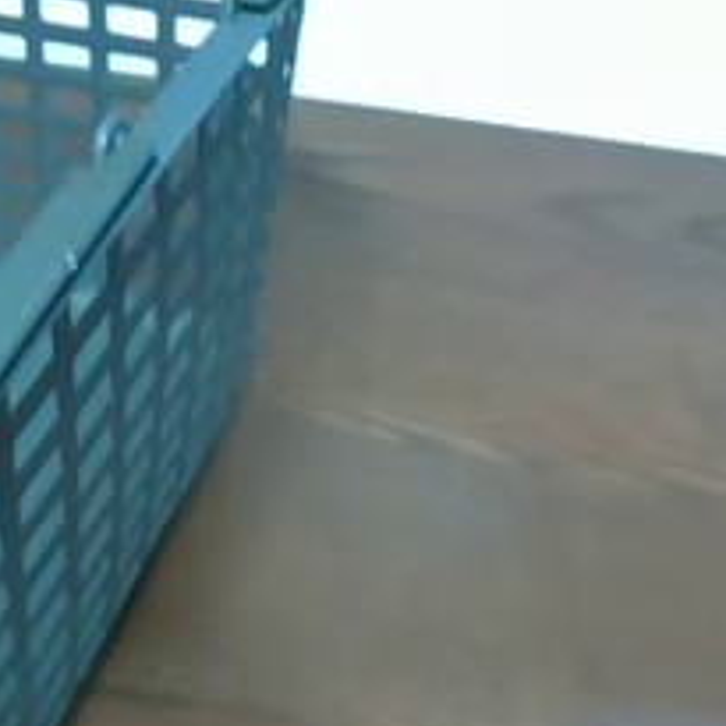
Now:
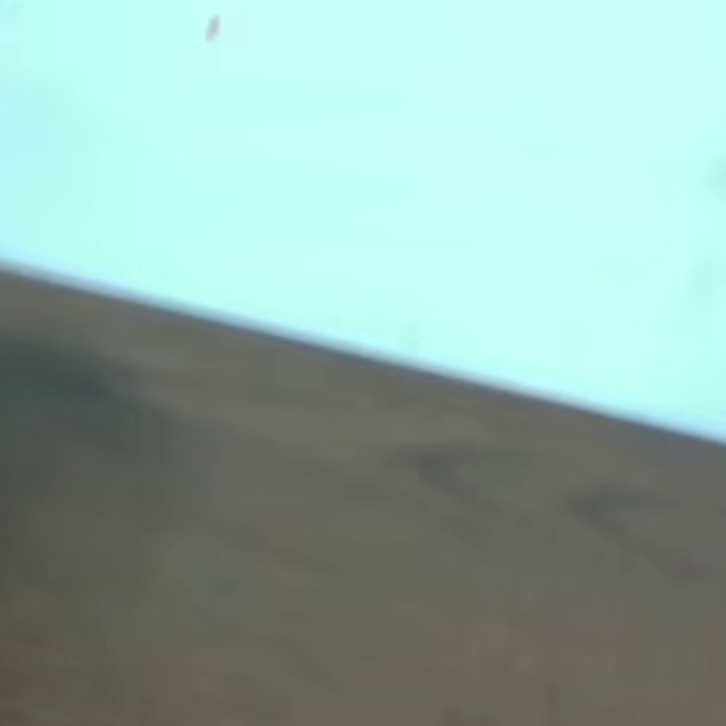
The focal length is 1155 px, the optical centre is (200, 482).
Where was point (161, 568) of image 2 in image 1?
[388, 302]
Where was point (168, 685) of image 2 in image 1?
[411, 378]
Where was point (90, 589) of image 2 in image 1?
[342, 321]
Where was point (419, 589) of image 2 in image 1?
[579, 301]
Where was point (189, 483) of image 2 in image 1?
[396, 240]
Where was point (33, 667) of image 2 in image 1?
[316, 374]
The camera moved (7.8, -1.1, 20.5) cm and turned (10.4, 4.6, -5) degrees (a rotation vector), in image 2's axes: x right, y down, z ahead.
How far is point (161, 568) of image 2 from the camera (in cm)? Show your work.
Match in image 1: (388, 302)
Lens distortion: small
Without the rotation = (388, 302) rotated by (-10.4, -4.6, 5) degrees = (298, 526)
Disparity in x = 298 − 161 = 137 px
Pixels from centre = 298 − 200 = 98 px
Depth = (focal length × move right − pixels from centre × move ahead) / disparity = (1155 × 7.8 − 98 × 20.5) / 137 = (9009 − 2009) / 137 = 7000 / 137 = 51.1 cm
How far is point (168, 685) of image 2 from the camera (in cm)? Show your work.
Match in image 1: (411, 378)
Lens distortion: small
Without the rotation = (411, 378) rotated by (-10.4, -4.6, 5) degrees = (315, 603)
Disparity in x = 315 − 168 = 147 px
Pixels from centre = 315 − 200 = 115 px
Depth = (focal length × move right − pixels from centre × move ahead) / disparity = (1155 × 7.8 − 115 × 20.5) / 147 = (9009 − 2357.5) / 147 = 6651.5 / 147 = 45.2 cm
